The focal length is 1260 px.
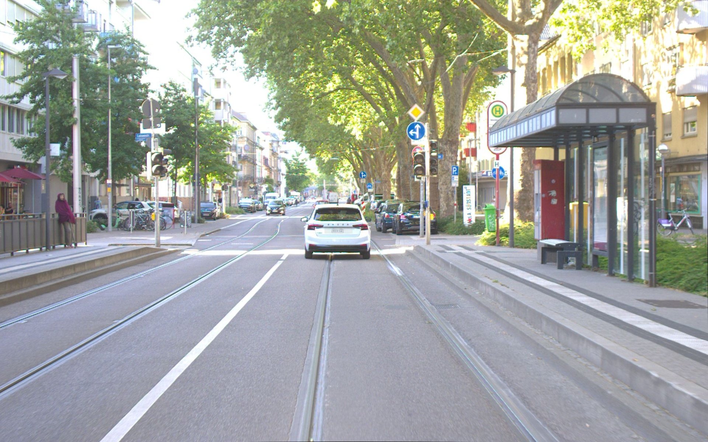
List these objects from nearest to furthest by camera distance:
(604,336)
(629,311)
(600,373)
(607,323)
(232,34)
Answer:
(600,373), (604,336), (607,323), (629,311), (232,34)

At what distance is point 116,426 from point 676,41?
5625 centimetres

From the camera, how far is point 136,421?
861cm

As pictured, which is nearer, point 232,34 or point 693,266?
point 693,266

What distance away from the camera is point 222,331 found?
14404mm

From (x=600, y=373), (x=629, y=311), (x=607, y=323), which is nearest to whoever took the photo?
(x=600, y=373)

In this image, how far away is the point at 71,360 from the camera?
40.2 feet

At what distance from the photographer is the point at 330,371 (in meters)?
11.6

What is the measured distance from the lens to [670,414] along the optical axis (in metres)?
8.03

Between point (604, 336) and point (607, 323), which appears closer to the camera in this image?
point (604, 336)

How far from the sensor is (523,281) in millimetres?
18221

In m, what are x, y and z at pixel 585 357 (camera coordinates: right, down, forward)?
(2.05, 1.23, 11.03)

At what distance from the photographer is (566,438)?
8.10 metres

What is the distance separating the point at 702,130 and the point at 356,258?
3013 centimetres

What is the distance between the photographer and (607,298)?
15.4 metres

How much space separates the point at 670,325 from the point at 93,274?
14.2 m

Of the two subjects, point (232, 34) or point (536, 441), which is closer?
point (536, 441)

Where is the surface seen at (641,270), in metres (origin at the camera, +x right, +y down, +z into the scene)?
(4.30, 0.79, 18.78)

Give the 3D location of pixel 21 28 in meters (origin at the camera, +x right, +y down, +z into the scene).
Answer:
(-16.59, -9.40, 63.57)

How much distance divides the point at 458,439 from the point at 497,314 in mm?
7857

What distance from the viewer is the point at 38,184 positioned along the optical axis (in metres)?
70.3

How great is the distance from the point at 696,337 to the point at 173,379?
4.51 metres

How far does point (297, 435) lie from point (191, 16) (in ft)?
183
